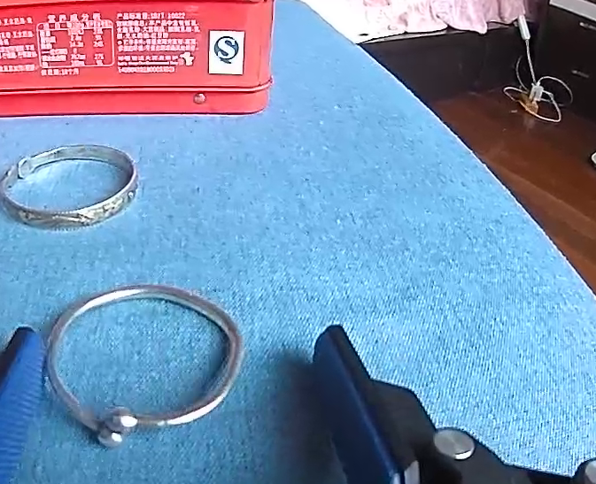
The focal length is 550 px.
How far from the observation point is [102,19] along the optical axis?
0.673ft

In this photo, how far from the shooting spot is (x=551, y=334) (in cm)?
14.7

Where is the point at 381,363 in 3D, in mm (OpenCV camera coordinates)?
(21, 30, 132)

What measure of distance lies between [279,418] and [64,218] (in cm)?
9.2

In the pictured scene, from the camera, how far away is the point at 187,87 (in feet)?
0.759

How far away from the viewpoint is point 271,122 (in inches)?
9.47

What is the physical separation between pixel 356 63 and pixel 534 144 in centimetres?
146.7

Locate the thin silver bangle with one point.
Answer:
[143,366]

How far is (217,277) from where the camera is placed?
150mm

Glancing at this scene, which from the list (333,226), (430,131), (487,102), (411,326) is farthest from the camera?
(487,102)

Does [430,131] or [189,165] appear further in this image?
[430,131]

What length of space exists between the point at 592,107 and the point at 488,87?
1.414 ft

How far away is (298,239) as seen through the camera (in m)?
0.169

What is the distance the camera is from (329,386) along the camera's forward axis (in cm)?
10.7

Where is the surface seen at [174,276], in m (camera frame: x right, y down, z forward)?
(-0.034, 0.010, 0.147)

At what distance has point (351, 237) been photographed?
174 mm

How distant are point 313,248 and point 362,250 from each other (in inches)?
0.63

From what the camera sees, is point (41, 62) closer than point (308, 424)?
No
